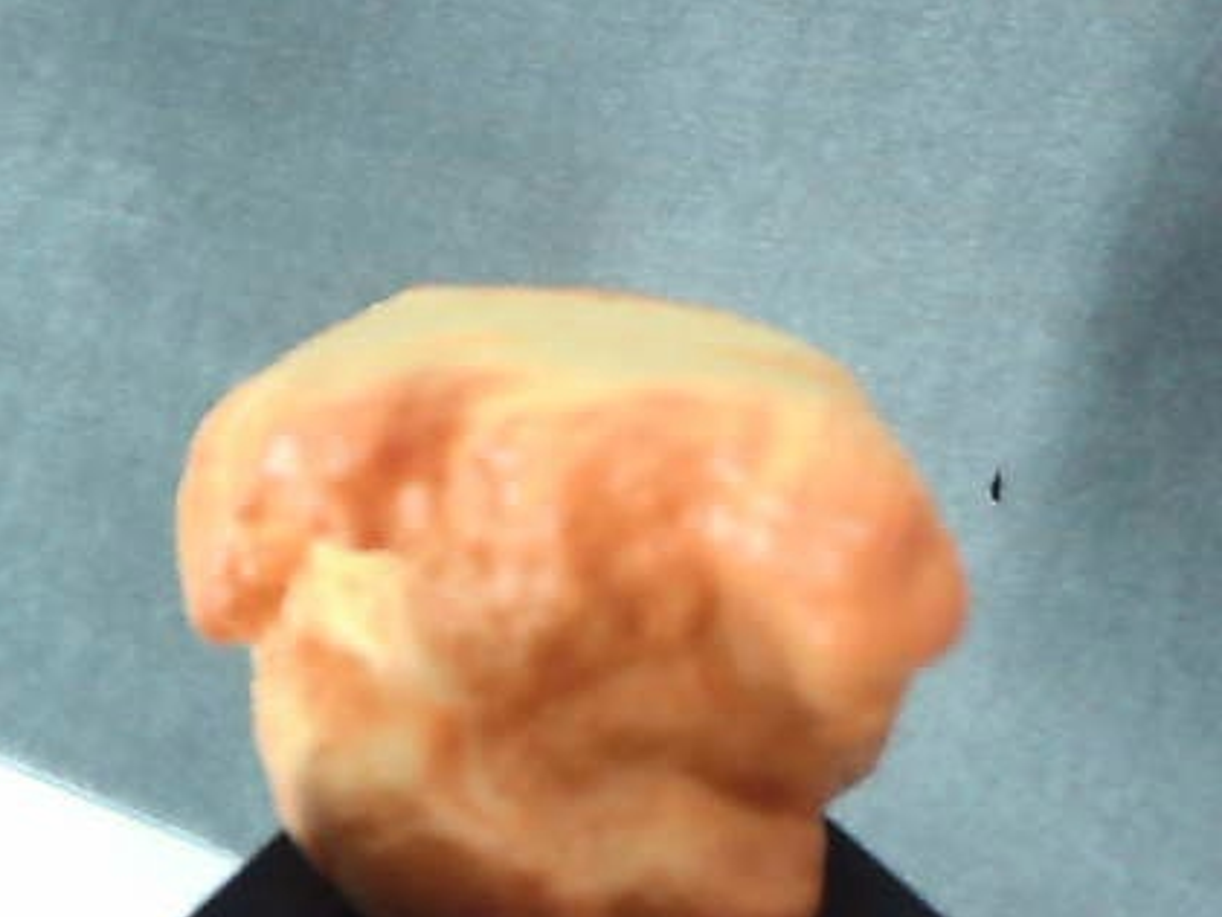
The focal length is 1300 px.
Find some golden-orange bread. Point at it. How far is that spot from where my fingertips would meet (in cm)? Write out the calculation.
Where the fingertips would meet: pixel (562, 768), depth ≈ 12.3 cm
Golden-orange bread: pixel (590, 573), depth ≈ 7.3 cm
Forward = object depth - fingertip depth = 7.3 - 12.3 = -5.0 cm
Right of the fingertips ≈ 0.1 cm
Down from the fingertips ≈ -2.3 cm
Distance = sqrt(forward^2 + right^2 + down^2) = sqrt((-5.0)^2 + 0.1^2 + (-2.3)^2) = 5.5 cm
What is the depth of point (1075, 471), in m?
0.26
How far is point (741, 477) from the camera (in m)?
0.07
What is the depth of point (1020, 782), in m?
0.26
